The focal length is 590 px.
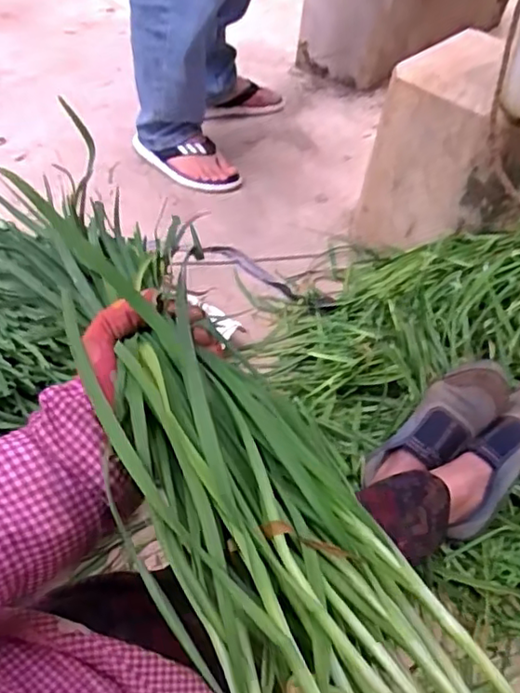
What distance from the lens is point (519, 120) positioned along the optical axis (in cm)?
95.5

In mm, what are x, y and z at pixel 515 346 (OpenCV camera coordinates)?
(345, 18, 846)

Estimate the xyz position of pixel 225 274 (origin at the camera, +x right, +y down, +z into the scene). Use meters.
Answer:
(-0.069, -0.108, 1.163)

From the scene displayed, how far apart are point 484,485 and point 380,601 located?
482 mm

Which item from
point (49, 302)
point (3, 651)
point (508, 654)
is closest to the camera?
point (3, 651)

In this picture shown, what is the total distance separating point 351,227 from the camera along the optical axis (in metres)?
1.24

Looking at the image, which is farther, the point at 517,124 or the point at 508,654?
the point at 517,124

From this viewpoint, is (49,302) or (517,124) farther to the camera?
(517,124)

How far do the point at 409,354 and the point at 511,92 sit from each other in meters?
0.37

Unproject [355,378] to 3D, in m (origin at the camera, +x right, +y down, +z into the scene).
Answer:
(0.145, 0.065, 0.930)

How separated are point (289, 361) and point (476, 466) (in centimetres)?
37.3

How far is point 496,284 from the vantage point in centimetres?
87.8

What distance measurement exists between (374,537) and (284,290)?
33.77 inches

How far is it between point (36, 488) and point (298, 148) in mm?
1271

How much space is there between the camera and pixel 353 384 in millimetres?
926

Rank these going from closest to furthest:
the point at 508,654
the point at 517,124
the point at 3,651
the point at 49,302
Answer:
the point at 3,651, the point at 508,654, the point at 49,302, the point at 517,124

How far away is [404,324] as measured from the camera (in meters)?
0.92

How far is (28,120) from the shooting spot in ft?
4.69

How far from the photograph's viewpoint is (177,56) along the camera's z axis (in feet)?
3.92

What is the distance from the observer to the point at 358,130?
1.52 metres

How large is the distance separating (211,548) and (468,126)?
90.6cm

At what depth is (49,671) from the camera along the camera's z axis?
371mm

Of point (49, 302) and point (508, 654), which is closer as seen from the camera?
point (508, 654)
